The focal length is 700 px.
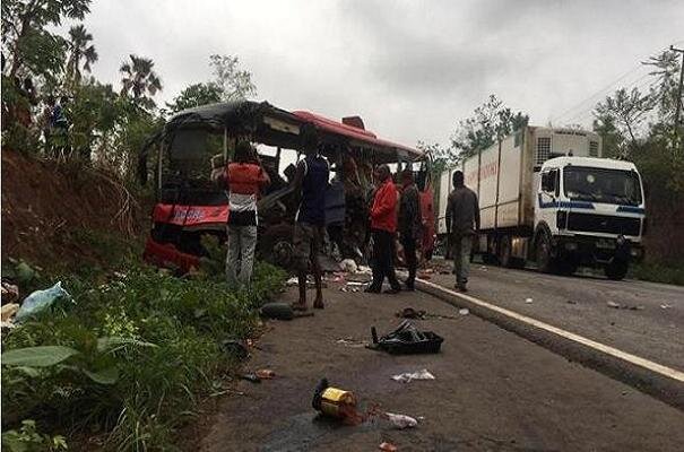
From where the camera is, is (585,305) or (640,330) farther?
(585,305)

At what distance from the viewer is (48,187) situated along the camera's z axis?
438 inches

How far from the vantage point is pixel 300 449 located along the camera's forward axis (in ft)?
10.2

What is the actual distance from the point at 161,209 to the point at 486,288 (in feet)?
17.2

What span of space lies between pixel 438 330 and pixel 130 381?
3.64m

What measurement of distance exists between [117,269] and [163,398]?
6.96 m

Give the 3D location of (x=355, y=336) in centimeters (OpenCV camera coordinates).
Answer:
(12, 96, 611)

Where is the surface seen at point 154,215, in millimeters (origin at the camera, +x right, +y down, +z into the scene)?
(-2943, -168, 11047)

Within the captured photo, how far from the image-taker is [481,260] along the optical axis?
87.0ft

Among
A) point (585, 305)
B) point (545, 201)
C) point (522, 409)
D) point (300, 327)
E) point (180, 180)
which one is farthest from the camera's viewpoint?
point (545, 201)

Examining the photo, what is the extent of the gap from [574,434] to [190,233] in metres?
8.06

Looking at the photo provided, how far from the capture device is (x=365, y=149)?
14.6 metres

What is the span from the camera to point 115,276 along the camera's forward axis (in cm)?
913

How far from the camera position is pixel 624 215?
55.1ft

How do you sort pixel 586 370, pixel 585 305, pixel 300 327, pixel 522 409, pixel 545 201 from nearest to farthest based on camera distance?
pixel 522 409
pixel 586 370
pixel 300 327
pixel 585 305
pixel 545 201

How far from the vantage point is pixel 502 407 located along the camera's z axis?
3846 mm

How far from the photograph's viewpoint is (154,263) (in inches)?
423

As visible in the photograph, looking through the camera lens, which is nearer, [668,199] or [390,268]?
[390,268]

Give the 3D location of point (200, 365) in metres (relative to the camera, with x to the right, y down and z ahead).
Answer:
(-0.82, 0.81, 4.07)

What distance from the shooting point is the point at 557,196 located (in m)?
16.9

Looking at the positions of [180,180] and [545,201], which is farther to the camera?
[545,201]

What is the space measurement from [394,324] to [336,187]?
3177 millimetres

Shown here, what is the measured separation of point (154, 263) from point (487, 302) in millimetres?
5059
